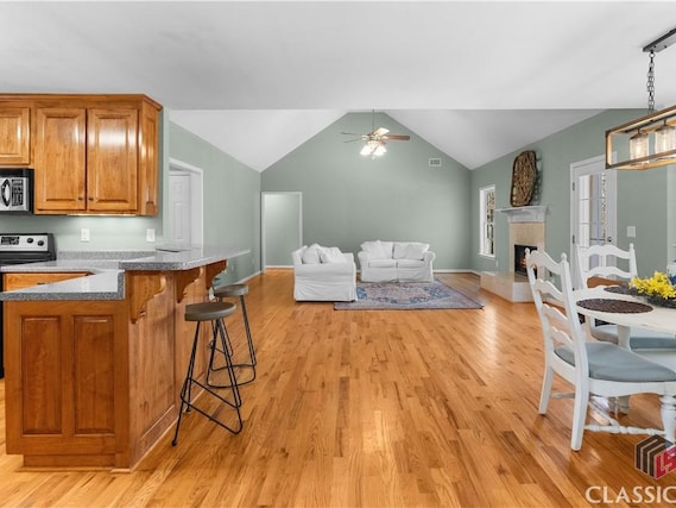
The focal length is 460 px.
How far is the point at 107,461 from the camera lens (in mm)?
2245

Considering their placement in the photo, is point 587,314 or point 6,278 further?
point 6,278

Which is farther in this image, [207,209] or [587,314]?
[207,209]

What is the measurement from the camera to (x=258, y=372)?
3.64m

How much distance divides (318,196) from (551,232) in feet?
19.2

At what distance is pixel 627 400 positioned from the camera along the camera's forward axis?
9.10ft

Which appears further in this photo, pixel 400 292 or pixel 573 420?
pixel 400 292

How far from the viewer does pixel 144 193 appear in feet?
13.2

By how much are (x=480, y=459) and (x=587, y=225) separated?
4.91 m

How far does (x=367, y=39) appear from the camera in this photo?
299 centimetres

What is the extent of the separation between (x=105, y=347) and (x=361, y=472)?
4.48 ft

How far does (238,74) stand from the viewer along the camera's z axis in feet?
12.0

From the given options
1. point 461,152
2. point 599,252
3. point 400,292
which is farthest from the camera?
point 461,152

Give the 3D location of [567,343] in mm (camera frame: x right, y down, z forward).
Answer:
(1202, 467, 2356)

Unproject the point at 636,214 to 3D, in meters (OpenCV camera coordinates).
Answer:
(3.35, -0.44, 5.02)

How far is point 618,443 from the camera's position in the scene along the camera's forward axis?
240cm

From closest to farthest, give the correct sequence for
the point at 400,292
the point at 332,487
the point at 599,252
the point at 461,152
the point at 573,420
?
the point at 332,487 < the point at 573,420 < the point at 599,252 < the point at 400,292 < the point at 461,152

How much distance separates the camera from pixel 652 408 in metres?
2.85

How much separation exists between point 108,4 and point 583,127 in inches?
224

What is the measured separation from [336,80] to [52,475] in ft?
10.6

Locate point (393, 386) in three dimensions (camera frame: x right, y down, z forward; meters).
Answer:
(0.41, 0.96, 3.32)

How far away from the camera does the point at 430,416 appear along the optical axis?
9.11 feet

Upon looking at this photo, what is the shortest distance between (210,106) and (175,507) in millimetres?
3701
